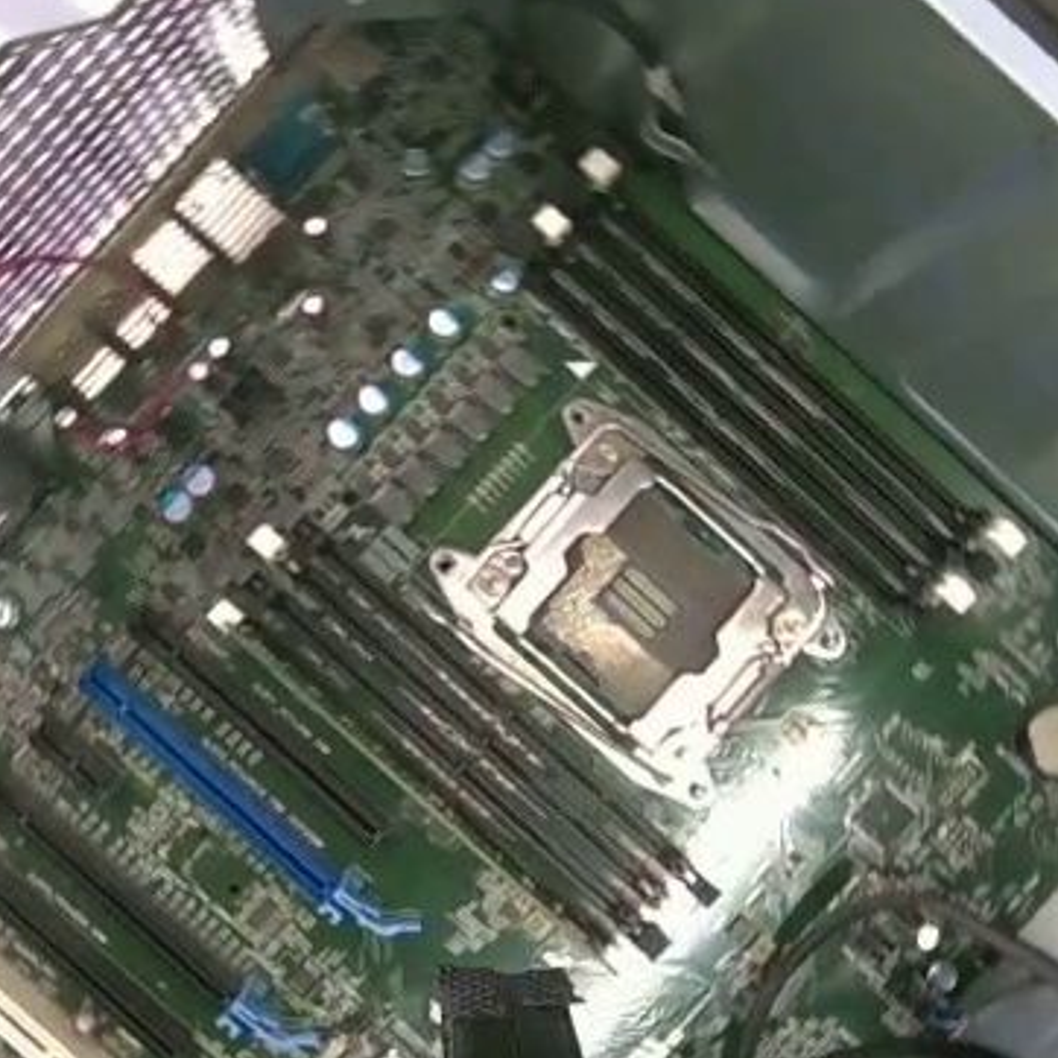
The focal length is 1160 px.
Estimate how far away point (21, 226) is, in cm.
24.6
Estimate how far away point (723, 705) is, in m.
0.320
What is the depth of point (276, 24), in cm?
27.5
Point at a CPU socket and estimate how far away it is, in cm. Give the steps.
Location: (638, 600)
Opposite edges: (519, 510), (759, 692)
Span in pixels = sqrt((759 - 519)**2 + (692 - 510)**2) = 301 px
True span ~ 8.4 cm
Depth = focal length * true span / span in pixels = 1160 * 8.4 / 301 = 32.4 cm
